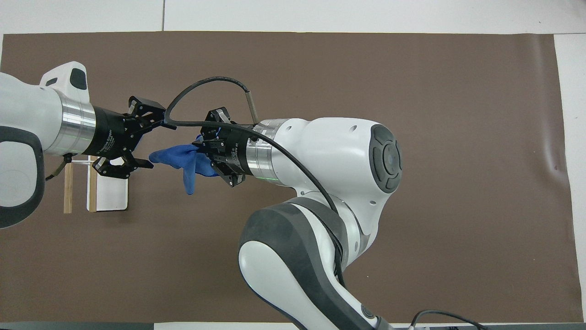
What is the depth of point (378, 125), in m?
0.324
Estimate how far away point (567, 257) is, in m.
0.828
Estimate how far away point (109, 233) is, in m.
0.838
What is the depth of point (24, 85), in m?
0.369
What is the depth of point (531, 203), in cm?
84.4
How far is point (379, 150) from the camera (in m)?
0.305
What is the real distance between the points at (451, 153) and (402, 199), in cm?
18.4
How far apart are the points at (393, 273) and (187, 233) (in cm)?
55.7
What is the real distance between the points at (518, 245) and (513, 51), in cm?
53.9
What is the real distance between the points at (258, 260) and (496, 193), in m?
0.807
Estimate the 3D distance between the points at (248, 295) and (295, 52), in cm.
67.5
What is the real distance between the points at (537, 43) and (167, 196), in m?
1.114
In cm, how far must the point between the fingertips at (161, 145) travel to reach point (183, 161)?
12.0
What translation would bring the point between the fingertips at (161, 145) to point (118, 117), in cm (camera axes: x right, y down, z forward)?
-1.4, -3.4, -12.5
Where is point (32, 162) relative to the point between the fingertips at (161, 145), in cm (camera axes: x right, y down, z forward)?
-3.4, 3.6, -25.8
